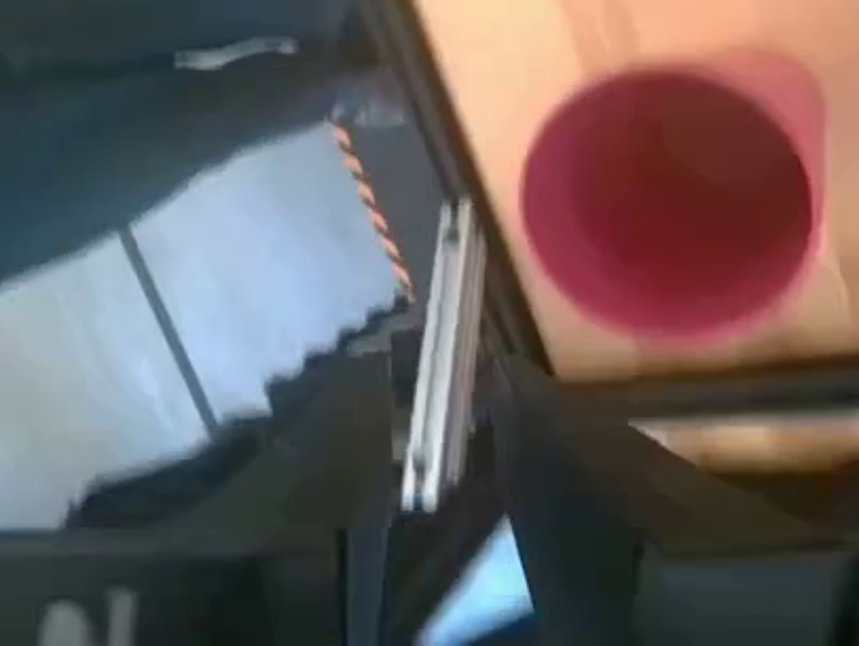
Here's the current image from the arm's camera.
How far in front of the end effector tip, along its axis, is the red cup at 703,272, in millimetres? 91 millimetres
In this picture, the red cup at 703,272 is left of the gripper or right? Right
